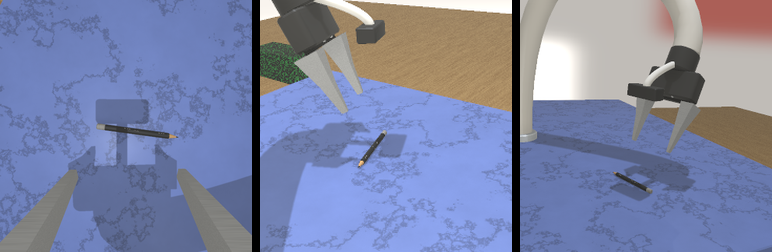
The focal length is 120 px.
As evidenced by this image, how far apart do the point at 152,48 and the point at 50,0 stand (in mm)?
170

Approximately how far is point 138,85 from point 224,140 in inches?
6.36

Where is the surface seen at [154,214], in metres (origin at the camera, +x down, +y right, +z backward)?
(0.135, 0.043, -0.183)

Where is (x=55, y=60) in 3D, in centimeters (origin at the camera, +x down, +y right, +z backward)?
(-9.8, -10.6, -18.1)

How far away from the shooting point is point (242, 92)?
0.632 feet

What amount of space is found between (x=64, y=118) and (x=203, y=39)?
0.819ft

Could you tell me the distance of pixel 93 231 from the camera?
0.18m

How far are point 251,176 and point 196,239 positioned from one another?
13.0 cm

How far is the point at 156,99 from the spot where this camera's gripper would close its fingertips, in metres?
0.13

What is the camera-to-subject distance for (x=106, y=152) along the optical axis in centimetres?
18.2

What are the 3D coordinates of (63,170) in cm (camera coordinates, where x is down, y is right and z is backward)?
(6.6, -9.3, -17.9)

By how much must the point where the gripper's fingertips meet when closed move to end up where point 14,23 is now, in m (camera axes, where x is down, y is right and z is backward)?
(-0.192, -0.167, -0.077)

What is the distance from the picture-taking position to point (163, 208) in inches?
7.24

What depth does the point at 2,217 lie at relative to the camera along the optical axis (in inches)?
6.84

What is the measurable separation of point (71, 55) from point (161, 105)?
0.16 m

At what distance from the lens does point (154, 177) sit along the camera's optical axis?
7.25 inches

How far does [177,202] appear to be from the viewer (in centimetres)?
18.5

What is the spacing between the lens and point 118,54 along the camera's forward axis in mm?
185

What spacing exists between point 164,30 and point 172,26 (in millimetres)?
14

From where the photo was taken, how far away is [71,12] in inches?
7.21

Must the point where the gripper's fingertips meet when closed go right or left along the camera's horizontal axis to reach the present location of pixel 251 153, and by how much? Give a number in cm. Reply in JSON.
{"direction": "right", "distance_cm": 19.8}
